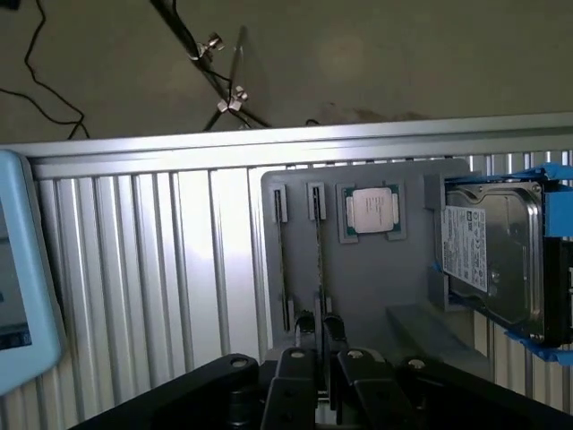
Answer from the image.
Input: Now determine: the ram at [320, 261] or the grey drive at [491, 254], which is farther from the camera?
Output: the ram
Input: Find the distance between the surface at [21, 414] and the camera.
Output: 36.8 cm
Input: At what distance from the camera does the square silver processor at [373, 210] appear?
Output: 33.3 cm
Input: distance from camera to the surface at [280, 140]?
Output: 35.1 cm
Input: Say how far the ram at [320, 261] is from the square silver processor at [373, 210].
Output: 7.0 cm
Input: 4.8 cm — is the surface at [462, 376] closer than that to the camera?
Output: no
